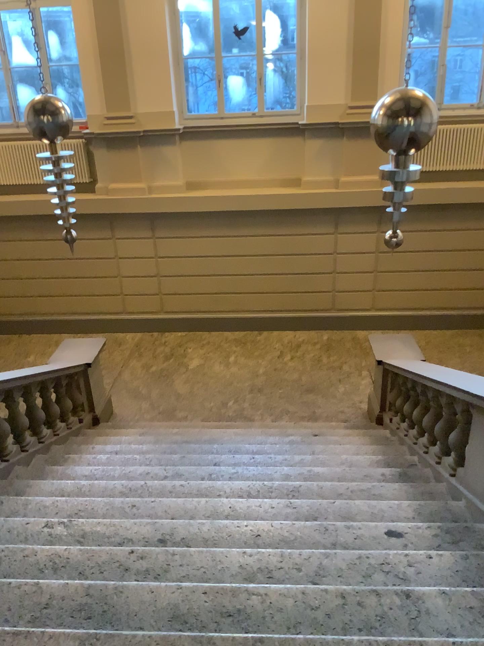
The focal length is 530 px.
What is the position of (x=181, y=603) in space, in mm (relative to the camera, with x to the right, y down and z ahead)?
(-246, 1185, 2207)

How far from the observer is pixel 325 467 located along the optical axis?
13.5 feet

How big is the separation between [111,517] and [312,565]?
4.19 ft

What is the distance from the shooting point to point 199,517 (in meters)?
3.08

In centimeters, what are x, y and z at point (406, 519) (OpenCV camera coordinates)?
(94, 116, 305)

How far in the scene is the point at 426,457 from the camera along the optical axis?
4.23 m

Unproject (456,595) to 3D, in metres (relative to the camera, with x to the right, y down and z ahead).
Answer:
(0.90, 1.16, 2.22)

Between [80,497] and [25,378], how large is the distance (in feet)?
4.24

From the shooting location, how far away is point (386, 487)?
3617 mm

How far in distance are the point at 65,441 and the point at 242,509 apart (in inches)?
92.1

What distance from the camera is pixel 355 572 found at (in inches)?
95.2

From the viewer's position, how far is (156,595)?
2.25m

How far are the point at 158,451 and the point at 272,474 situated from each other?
1.15 m

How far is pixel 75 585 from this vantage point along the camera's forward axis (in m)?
2.33

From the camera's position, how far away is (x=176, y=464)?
4223mm

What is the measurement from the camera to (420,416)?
4270mm
